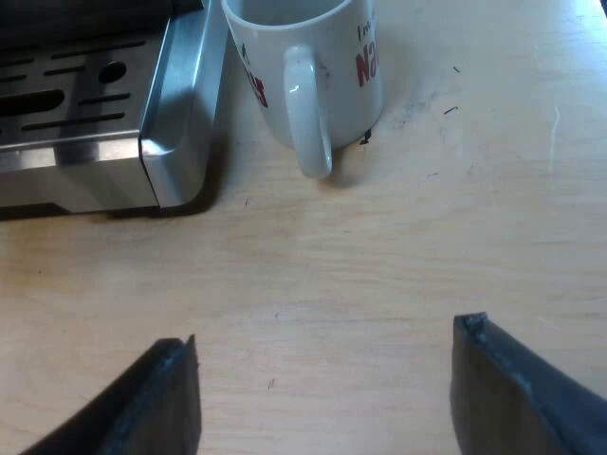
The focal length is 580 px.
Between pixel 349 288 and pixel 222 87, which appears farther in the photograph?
pixel 222 87

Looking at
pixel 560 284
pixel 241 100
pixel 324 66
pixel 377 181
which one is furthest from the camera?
pixel 241 100

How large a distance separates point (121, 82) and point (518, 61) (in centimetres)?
25.1

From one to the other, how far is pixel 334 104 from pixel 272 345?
14.2 cm

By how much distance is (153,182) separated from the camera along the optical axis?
33.3 cm

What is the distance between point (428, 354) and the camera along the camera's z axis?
0.935 ft

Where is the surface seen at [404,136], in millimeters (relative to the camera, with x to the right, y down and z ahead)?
(58, -63, 363)

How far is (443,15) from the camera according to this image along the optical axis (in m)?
0.417

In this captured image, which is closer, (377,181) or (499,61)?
(377,181)

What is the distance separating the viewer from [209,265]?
338 millimetres

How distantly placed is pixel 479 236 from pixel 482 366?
22.4 centimetres

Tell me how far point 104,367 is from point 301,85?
0.598 ft

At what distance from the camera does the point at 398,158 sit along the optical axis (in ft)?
1.165

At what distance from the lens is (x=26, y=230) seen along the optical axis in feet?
1.248

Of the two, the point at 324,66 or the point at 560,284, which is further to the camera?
the point at 324,66

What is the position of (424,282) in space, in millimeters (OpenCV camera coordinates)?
(59, 24, 306)

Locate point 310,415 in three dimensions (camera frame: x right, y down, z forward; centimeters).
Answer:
(-0.1, 8.6, 28.0)

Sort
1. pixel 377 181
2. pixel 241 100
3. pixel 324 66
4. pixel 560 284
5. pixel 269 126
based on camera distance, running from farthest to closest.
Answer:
pixel 241 100
pixel 269 126
pixel 377 181
pixel 324 66
pixel 560 284

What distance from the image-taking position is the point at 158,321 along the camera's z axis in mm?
324

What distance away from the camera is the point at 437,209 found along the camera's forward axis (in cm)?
33.0

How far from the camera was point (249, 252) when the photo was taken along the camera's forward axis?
33.8 centimetres

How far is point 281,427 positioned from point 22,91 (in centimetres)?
26.4

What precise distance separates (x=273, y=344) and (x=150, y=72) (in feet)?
0.595
